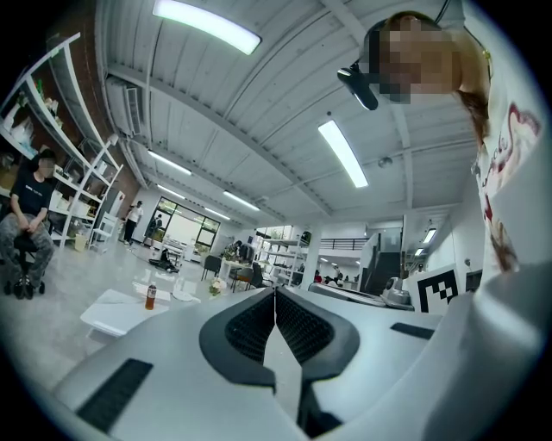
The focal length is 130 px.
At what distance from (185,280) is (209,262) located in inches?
32.42

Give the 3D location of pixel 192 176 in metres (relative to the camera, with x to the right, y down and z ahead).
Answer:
(-2.642, -1.448, 3.666)

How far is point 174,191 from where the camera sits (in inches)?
173.35

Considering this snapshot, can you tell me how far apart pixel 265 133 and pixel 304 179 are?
1275mm

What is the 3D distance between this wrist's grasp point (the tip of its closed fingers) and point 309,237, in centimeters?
381.4

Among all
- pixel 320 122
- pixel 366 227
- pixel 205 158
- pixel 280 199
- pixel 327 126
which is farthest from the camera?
pixel 366 227

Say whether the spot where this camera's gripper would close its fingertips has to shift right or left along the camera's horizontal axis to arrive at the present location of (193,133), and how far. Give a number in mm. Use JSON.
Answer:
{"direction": "left", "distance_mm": 1623}

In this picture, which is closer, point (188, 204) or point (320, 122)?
point (320, 122)

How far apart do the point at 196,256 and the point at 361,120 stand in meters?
7.186

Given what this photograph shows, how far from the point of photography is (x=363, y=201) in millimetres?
2858

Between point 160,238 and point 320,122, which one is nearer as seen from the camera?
point 320,122

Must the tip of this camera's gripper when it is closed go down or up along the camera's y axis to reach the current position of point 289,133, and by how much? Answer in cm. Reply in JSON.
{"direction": "up", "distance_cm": 141.3}

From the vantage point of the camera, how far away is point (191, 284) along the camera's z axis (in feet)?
9.000

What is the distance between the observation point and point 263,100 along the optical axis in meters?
1.370

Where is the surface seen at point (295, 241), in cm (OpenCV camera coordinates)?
(58.0, 59.1, 367.5)

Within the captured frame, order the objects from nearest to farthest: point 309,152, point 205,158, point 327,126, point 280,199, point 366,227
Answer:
point 327,126 → point 309,152 → point 205,158 → point 280,199 → point 366,227

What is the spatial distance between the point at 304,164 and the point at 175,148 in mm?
3081

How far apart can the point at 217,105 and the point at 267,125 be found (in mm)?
842

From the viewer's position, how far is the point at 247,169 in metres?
2.856

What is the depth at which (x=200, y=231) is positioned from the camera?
17.150ft

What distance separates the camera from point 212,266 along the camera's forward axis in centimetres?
341.5

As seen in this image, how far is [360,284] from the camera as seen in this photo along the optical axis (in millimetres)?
3715

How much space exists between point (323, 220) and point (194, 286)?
394.3 cm

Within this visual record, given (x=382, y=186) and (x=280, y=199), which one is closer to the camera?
(x=382, y=186)

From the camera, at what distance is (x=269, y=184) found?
324.1 cm

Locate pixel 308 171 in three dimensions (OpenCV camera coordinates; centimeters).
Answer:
(66.9, -99.6, 249.1)

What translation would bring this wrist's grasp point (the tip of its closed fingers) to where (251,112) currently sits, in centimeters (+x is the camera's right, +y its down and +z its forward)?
(-35.3, -164.5, 145.4)
